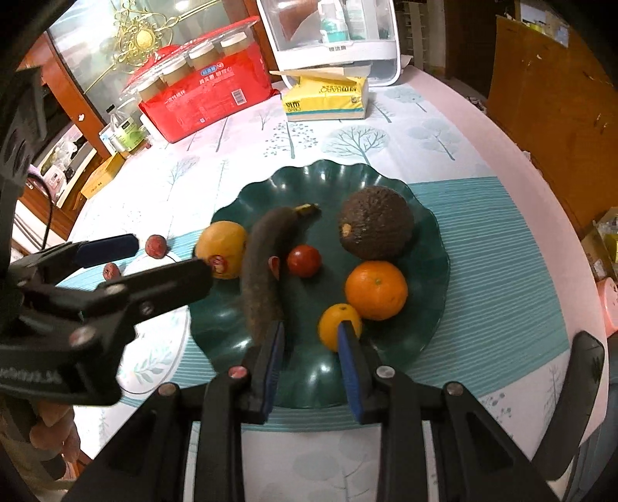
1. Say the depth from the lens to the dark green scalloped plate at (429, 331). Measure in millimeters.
Around 145mm.
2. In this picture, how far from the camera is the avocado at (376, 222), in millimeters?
Around 152mm.
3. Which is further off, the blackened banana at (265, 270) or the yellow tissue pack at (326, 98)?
The yellow tissue pack.
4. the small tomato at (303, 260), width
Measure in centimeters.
Around 2.8cm.
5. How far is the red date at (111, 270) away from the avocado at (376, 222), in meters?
Around 0.363m.
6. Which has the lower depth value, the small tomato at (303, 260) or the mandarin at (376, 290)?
The mandarin.
